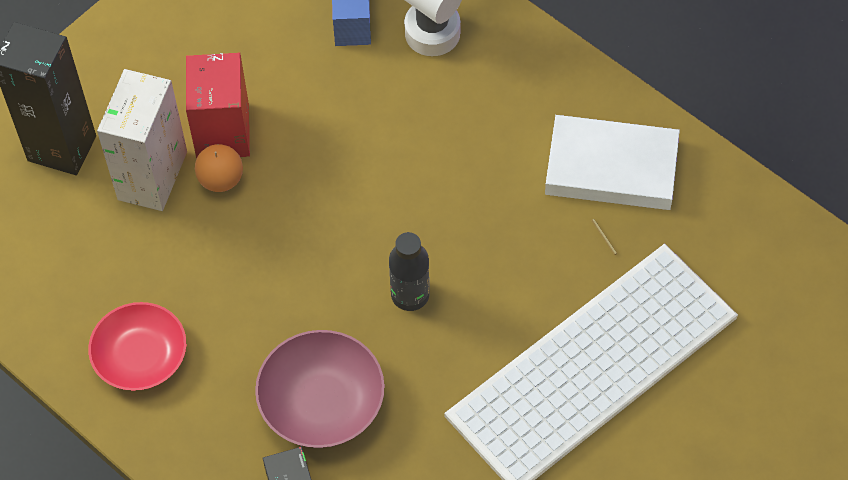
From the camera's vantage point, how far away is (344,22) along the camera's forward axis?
2531 mm

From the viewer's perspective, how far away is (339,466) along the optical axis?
2286mm

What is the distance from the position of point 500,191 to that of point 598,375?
0.289 m

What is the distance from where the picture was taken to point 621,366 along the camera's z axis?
7.629ft

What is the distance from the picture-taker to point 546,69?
255.5 centimetres

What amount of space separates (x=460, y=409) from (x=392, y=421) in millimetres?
83

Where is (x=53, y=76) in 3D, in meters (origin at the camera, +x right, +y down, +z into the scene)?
(-0.442, -0.195, 2.313)

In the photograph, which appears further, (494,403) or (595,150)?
(595,150)

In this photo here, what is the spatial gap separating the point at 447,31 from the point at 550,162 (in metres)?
0.237

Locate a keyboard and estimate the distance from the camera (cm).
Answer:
[590, 367], 232.5 cm

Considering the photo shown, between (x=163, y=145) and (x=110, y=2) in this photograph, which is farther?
(x=110, y=2)

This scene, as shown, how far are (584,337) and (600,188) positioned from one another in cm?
20.5

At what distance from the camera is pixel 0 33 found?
10.950ft

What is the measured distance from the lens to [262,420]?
2.315 meters

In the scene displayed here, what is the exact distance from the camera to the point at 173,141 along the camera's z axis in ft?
7.966

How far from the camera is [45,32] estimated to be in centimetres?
232.0

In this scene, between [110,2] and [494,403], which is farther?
[110,2]

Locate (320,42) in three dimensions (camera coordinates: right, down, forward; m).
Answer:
(-0.138, -0.263, 2.581)
